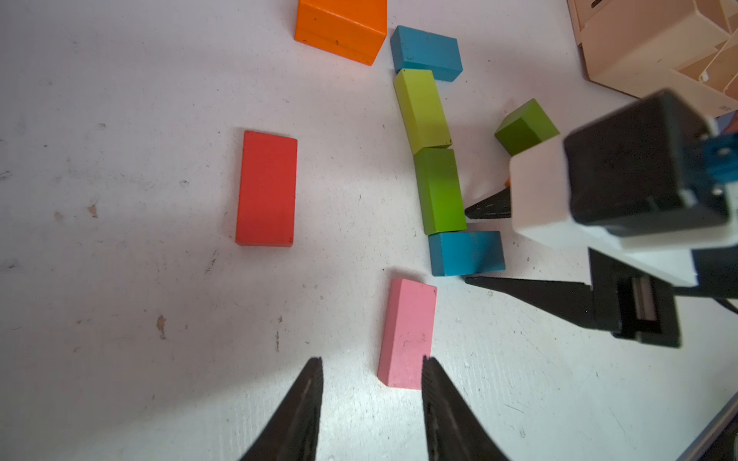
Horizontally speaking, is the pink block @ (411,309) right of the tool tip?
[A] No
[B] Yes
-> B
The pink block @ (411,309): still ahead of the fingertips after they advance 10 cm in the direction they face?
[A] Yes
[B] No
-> B
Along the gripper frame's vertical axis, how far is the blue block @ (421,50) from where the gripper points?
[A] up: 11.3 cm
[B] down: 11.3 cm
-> A
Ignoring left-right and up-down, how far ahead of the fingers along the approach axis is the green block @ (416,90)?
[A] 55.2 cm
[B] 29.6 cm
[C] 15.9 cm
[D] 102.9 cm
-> C
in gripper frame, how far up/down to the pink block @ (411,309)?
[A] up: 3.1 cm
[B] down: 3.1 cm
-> B
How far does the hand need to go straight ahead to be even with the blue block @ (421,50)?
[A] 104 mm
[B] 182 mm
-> B
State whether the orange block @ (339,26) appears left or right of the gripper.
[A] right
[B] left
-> B
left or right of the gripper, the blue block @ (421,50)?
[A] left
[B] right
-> B
